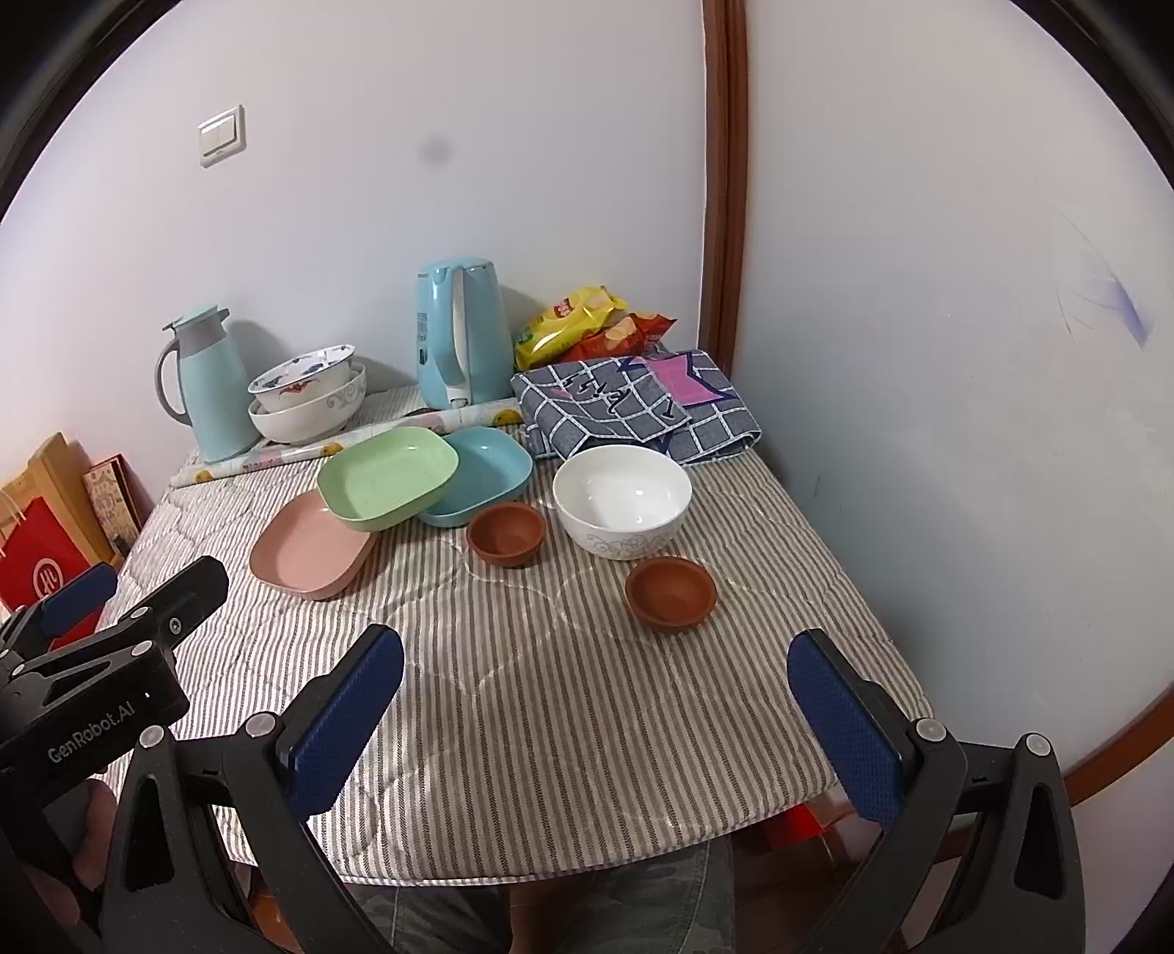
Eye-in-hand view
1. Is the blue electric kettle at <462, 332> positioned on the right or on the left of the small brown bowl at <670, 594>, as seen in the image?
left
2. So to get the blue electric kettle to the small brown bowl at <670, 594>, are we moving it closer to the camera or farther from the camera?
closer
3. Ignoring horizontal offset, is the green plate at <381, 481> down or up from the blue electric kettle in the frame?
down
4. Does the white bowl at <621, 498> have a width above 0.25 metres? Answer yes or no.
no
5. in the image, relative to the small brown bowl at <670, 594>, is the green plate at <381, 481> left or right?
left
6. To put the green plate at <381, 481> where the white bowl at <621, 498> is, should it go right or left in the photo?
right
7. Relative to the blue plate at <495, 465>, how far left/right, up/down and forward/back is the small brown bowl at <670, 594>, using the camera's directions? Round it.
right: 0.17 metres, then down: 0.12 metres, then back: 0.14 metres
